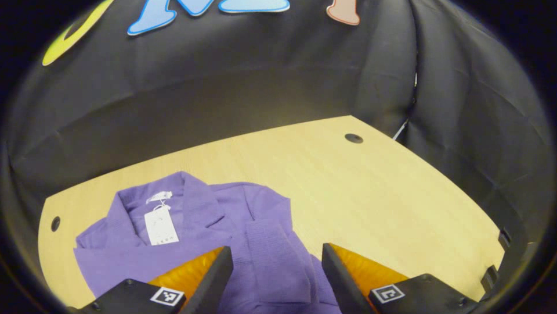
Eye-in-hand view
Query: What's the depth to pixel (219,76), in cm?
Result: 37.2 centimeters
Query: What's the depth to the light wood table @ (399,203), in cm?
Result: 31.5 centimeters
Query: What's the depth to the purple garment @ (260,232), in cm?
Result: 23.4 centimeters
